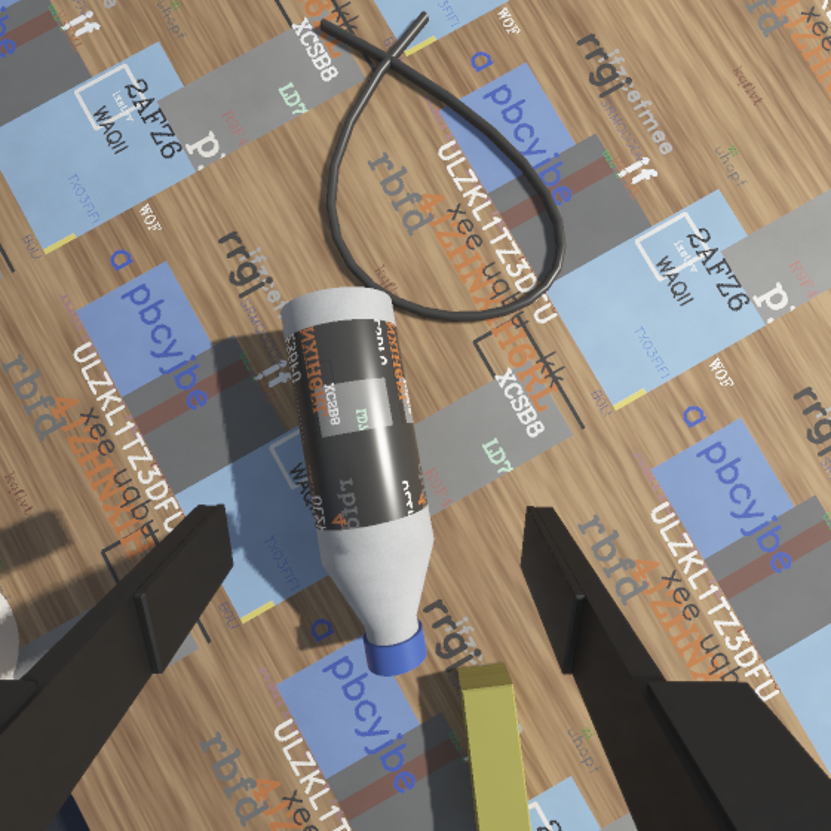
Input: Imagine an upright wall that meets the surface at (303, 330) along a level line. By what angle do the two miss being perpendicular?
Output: Approx. 28 deg.
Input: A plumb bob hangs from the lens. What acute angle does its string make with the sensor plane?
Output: Approx. 88 deg.
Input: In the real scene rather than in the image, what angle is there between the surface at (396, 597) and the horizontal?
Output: Approx. 31 deg.
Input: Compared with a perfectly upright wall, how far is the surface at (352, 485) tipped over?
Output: Approx. 85 deg.
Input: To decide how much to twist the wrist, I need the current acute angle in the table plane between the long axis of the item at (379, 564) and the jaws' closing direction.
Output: Approx. 79 deg.
